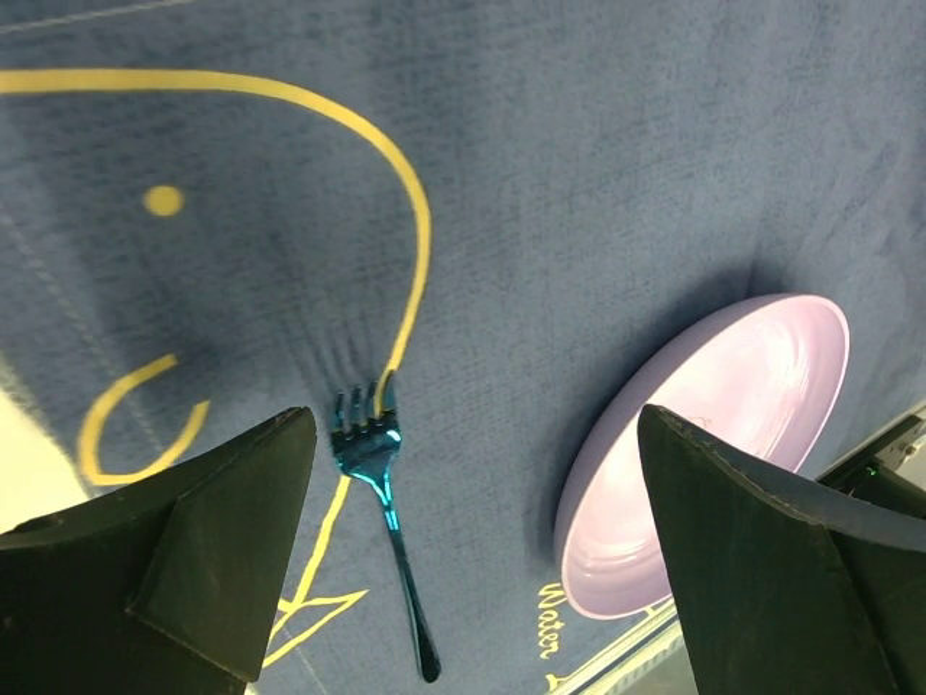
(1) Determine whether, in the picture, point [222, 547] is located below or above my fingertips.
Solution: below
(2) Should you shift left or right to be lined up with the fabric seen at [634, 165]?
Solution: right
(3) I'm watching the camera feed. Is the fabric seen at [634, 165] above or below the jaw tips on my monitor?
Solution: above
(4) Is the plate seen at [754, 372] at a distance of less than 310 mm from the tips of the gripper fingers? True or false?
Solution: true
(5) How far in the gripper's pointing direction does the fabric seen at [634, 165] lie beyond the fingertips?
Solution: ~0.09 m
